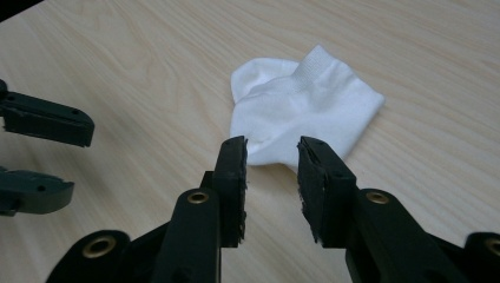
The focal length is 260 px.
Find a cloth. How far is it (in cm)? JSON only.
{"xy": [308, 98], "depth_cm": 17.1}
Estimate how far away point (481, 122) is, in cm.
17.3
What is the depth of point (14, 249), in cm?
16.0
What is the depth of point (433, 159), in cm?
16.4
